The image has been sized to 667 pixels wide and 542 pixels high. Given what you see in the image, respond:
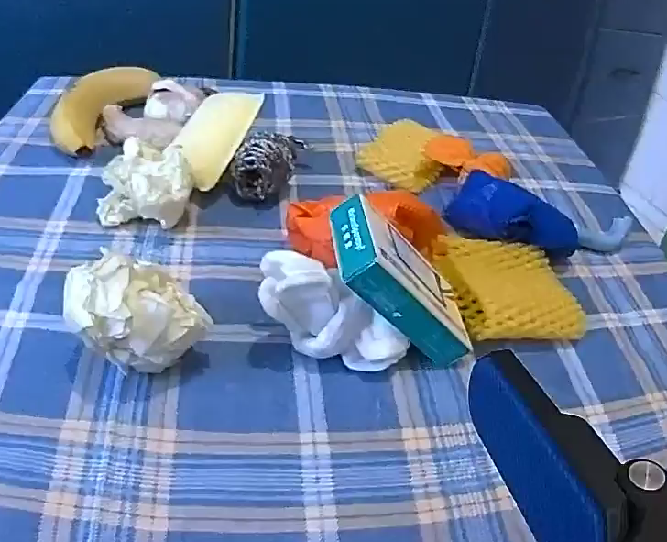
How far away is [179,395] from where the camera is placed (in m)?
0.255

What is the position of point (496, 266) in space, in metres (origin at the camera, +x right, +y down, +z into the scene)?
(0.098, -0.001, 0.332)

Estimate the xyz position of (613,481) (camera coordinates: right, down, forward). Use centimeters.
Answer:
(4.5, 3.4, 7.7)

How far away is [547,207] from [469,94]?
0.726m

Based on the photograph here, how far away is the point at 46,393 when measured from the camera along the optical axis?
0.238 metres

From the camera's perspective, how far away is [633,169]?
1516 millimetres

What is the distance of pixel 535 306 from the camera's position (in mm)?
309

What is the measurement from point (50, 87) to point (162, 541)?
1.513ft

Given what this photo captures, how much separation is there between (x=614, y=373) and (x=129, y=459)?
0.264m

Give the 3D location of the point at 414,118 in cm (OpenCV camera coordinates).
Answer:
(7.9, -14.0, 51.5)

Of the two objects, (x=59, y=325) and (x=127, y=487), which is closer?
(x=127, y=487)

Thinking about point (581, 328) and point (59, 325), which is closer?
point (59, 325)

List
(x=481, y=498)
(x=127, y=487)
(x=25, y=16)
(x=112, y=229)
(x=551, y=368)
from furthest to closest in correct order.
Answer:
(x=25, y=16) > (x=112, y=229) > (x=551, y=368) > (x=481, y=498) > (x=127, y=487)

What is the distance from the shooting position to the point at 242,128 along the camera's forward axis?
1.248 feet

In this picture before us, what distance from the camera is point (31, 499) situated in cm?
19.7

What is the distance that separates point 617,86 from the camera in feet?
4.120

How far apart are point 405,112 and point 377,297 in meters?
0.322

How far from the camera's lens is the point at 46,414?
0.754 feet

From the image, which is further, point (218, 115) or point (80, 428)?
point (218, 115)

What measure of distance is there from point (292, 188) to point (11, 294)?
0.680ft

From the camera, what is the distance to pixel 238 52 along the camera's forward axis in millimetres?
732

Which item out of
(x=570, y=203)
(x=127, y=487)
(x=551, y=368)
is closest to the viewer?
(x=127, y=487)

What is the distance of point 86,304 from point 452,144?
0.304 meters
